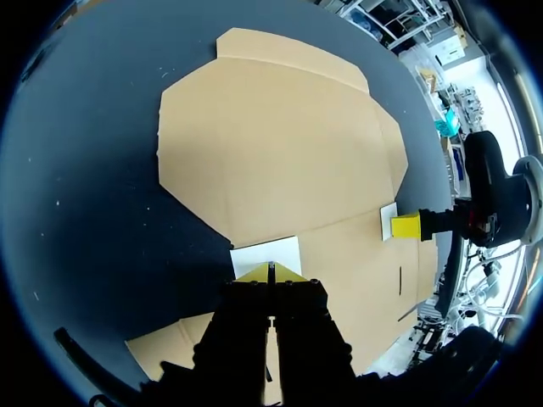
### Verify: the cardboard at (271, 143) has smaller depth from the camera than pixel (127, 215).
no

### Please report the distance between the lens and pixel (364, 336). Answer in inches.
5in

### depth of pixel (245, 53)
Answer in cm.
11cm

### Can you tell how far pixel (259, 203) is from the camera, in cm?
11cm

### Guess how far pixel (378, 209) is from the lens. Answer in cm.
15cm

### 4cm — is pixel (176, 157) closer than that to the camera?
no

